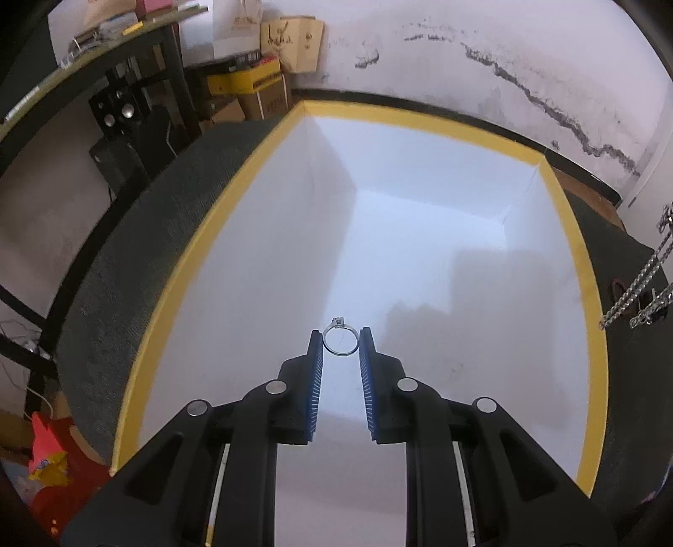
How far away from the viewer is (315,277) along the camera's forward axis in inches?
9.00

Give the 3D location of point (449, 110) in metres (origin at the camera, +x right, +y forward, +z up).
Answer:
(0.638, 1.158, 0.933)

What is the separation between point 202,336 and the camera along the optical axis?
5.39 inches

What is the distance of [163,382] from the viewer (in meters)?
0.101

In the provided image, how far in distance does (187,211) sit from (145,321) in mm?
147

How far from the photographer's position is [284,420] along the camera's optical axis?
6.7 cm

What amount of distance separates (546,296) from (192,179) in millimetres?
437

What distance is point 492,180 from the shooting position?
213 mm

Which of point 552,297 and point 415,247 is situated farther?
point 415,247

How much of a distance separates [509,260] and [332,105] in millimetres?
237

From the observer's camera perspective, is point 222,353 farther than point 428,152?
No

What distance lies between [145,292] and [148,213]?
132mm

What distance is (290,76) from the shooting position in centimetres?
123.1

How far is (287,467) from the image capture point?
147 millimetres

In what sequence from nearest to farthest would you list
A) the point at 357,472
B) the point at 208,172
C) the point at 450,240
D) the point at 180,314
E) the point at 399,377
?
the point at 399,377, the point at 180,314, the point at 357,472, the point at 450,240, the point at 208,172

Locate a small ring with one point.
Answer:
(340, 341)

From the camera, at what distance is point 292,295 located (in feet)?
0.719

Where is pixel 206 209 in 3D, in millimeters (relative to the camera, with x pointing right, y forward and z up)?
(-159, 279, 77)
